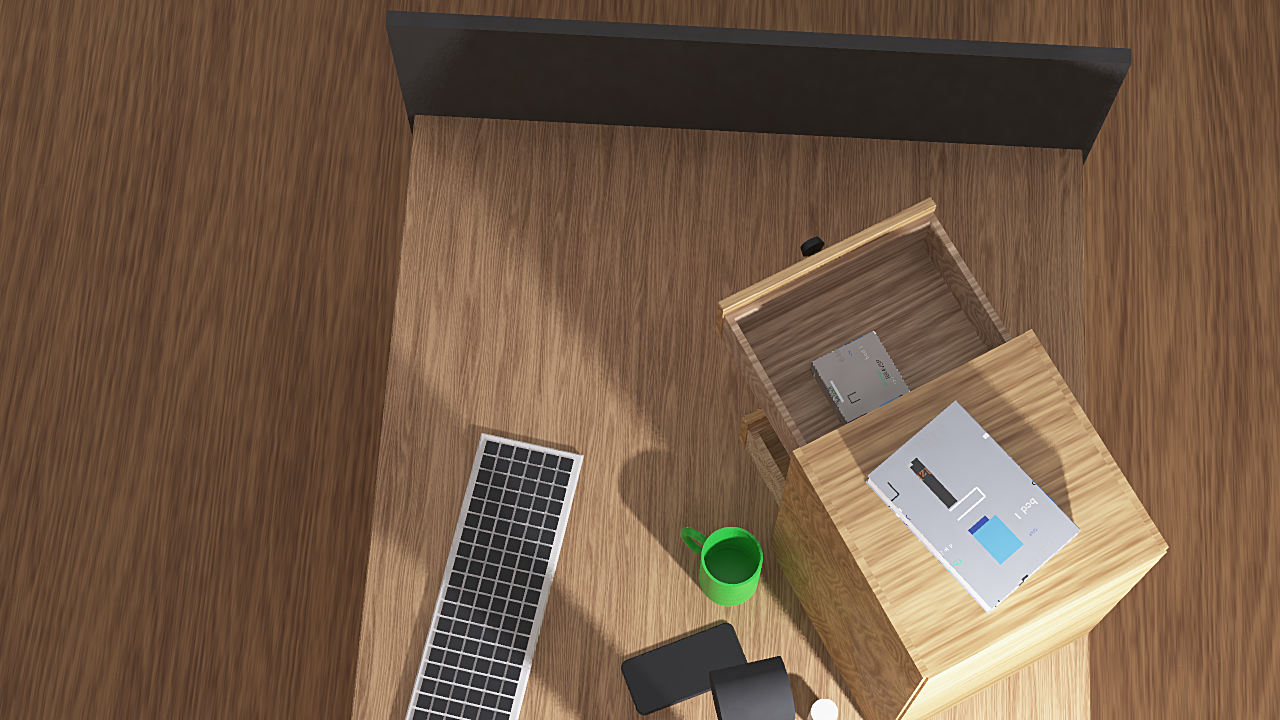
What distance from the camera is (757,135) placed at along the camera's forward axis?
272.2cm

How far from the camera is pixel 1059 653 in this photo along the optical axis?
249.2 centimetres

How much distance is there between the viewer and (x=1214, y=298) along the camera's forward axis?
3.328m

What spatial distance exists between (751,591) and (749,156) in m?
0.590

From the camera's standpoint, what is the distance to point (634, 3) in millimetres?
3508

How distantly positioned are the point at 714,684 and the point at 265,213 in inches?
60.07

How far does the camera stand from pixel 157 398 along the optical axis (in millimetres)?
3274

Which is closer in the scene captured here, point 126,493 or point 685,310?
point 685,310

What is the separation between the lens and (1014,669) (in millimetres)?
2435

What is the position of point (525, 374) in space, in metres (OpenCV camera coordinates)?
(-0.144, 0.018, 2.612)

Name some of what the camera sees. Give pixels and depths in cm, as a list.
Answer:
- box (858, 378): 225.3 cm
- book (972, 506): 210.9 cm

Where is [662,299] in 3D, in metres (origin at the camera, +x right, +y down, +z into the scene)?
(0.029, -0.077, 2.645)

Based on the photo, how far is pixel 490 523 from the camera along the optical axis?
2.529 metres

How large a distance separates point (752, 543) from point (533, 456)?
0.988 feet

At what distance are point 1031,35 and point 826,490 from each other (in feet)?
5.186

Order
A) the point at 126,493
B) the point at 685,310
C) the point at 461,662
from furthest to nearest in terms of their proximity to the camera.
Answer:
the point at 126,493 → the point at 685,310 → the point at 461,662

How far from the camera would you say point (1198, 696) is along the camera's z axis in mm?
3114

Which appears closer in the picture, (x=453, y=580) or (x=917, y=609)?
(x=917, y=609)
